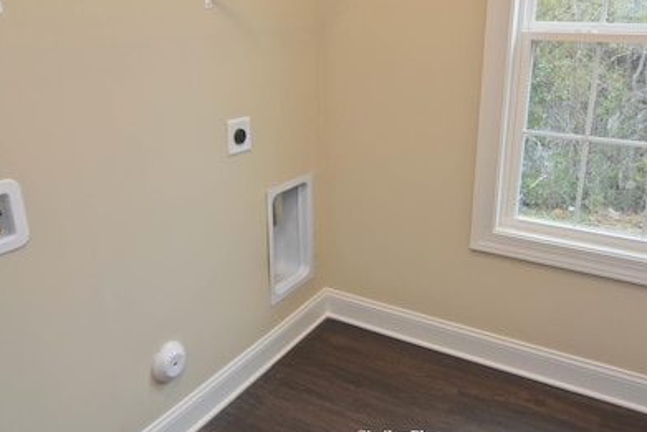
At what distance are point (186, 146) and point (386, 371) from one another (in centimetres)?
125

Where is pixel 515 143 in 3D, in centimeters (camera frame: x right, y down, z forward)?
(73, -28, 204)

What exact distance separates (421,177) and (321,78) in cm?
60

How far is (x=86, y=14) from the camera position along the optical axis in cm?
136

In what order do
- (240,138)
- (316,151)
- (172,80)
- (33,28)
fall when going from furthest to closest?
(316,151)
(240,138)
(172,80)
(33,28)

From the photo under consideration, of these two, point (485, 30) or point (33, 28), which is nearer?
point (33, 28)

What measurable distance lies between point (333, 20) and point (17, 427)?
1.75m

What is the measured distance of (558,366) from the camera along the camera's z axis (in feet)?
7.11

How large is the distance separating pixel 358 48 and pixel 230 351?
1297mm

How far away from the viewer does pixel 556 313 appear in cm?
212

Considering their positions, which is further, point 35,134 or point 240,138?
point 240,138

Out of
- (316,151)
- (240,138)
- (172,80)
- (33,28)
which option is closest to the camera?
(33,28)

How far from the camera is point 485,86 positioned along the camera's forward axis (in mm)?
1964

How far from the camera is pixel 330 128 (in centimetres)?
237

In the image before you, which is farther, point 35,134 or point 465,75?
point 465,75

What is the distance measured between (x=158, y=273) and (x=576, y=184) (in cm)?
151

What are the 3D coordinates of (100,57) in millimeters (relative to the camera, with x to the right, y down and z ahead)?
(-579, -414, 1412)

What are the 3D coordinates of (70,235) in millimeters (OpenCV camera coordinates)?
(-660, 50, 1446)

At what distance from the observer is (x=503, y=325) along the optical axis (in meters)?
2.25

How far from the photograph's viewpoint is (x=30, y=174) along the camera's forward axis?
1.32 metres

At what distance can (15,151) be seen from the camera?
1.28 meters

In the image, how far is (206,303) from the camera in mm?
1956

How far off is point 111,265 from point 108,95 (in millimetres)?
480
